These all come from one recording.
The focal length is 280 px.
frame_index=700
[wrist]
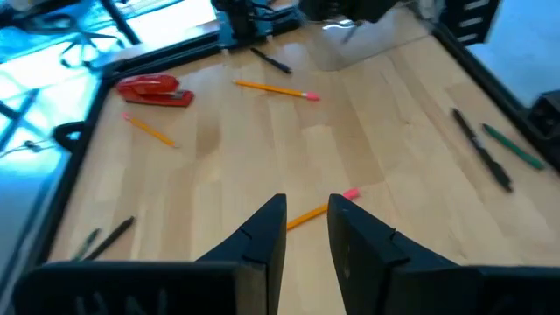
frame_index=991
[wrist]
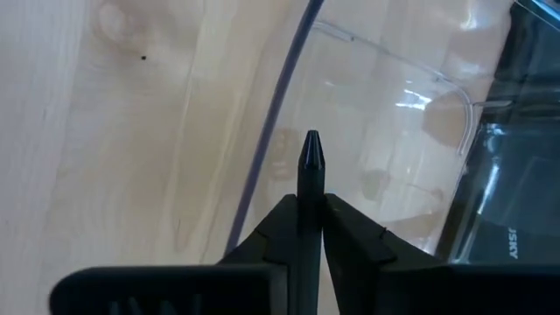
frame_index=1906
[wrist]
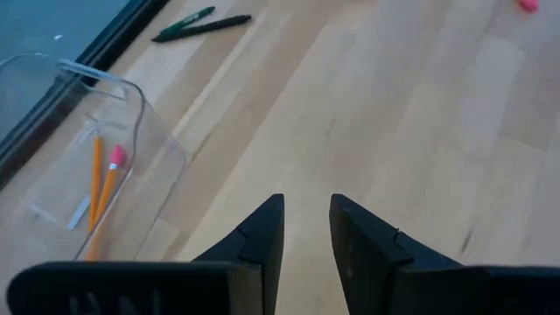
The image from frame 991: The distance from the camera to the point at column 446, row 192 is 20 cm.
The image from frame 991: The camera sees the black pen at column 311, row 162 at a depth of 10 cm.
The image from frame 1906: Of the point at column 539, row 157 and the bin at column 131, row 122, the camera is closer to the point at column 539, row 157.
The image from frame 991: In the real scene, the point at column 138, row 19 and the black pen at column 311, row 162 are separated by 10 cm, point to point.
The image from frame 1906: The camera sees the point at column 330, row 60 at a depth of 36 cm.
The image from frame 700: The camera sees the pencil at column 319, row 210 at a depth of 38 cm.
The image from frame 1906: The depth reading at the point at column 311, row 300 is 26 cm.
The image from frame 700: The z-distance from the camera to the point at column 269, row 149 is 47 cm.
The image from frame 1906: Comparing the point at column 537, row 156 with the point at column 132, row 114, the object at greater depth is the point at column 132, row 114.
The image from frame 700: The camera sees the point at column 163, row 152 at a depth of 52 cm.
